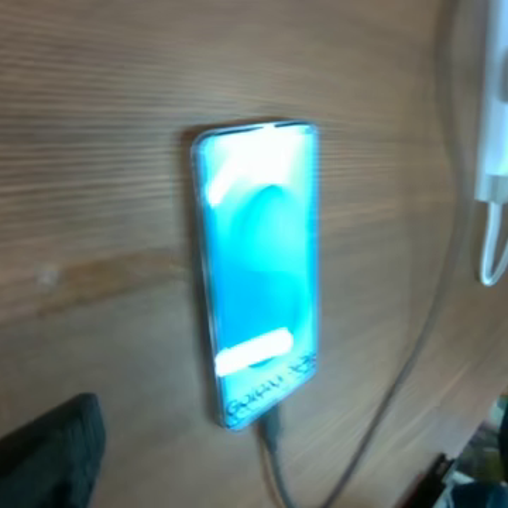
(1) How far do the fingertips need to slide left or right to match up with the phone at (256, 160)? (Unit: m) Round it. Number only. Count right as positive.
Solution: -0.02
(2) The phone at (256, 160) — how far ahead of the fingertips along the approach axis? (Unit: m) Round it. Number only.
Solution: 0.12
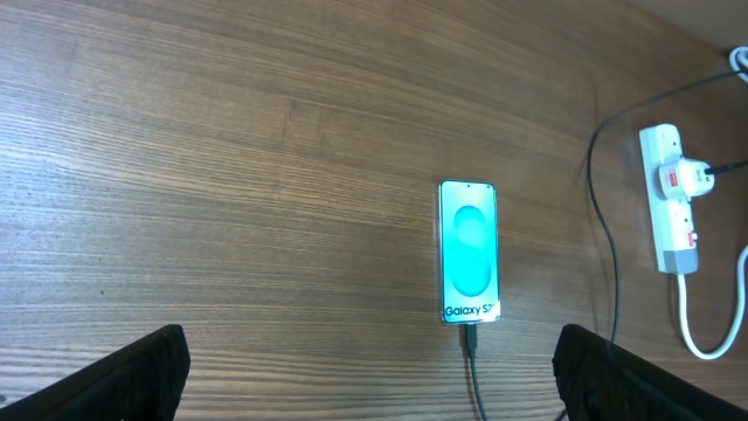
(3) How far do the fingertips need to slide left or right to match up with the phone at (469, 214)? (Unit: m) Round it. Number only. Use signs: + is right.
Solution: +0.10
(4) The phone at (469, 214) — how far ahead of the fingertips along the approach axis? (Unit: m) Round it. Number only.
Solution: 0.29
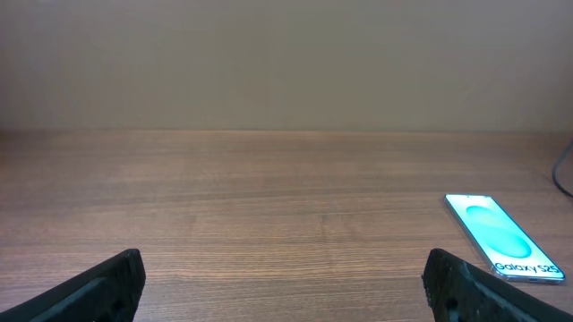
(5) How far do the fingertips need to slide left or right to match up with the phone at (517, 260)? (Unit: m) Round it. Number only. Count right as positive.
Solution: +0.26
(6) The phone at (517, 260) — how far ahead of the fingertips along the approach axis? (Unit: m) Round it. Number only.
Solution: 0.17
